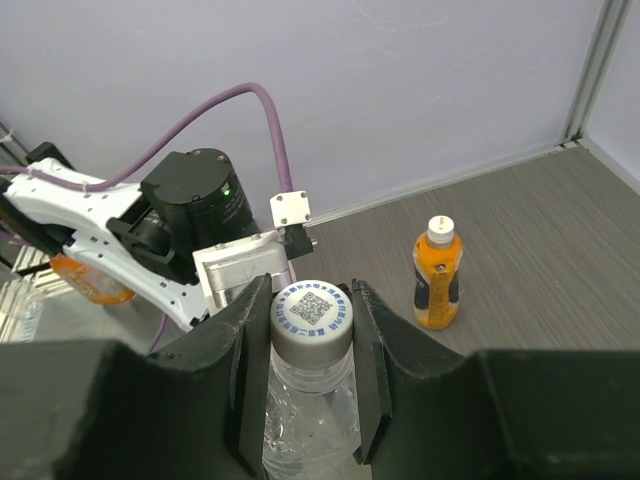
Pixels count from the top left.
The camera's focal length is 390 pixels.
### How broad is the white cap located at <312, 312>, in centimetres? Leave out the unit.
2.5

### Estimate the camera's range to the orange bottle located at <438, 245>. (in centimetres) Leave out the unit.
46.4

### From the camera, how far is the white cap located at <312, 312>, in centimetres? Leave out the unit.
12.6

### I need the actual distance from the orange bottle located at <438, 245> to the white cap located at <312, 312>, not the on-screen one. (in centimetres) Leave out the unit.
36.8

